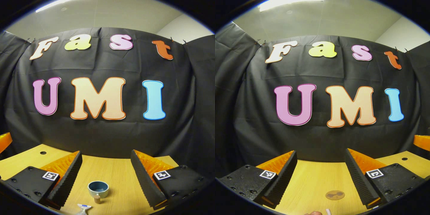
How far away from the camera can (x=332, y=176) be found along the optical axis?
435 mm

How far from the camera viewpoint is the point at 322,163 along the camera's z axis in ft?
1.967

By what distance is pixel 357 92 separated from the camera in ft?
1.959

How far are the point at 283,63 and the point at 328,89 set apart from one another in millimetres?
434

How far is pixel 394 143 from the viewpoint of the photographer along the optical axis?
49.2 centimetres

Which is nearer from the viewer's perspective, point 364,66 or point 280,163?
point 280,163

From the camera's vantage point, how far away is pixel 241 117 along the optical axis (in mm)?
585

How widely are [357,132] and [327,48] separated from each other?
2.517ft

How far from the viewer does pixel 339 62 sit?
2.055 ft

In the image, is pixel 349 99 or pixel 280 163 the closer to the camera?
pixel 280 163

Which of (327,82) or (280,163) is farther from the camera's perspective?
(327,82)

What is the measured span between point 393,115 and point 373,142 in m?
0.257

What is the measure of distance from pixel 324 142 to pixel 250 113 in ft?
2.083

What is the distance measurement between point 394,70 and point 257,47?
139.8 centimetres

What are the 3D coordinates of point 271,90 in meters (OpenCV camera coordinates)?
(-0.380, -0.146, 0.625)

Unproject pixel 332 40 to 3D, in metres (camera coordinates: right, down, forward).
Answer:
(0.092, -0.685, 0.647)

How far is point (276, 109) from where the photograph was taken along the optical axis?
615 millimetres

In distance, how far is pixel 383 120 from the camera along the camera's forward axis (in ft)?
1.818

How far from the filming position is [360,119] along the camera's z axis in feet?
1.928

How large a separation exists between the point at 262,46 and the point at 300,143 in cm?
115.0

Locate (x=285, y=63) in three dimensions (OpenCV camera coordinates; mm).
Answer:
(-285, -397, 638)
